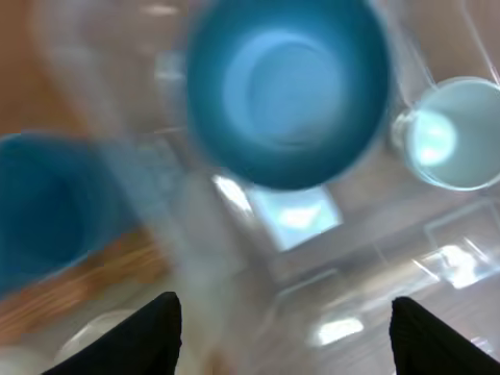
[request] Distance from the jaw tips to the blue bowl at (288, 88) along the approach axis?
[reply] Roughly 24.9 cm
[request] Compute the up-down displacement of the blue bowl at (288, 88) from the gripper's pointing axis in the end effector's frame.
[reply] Up: 1.8 cm
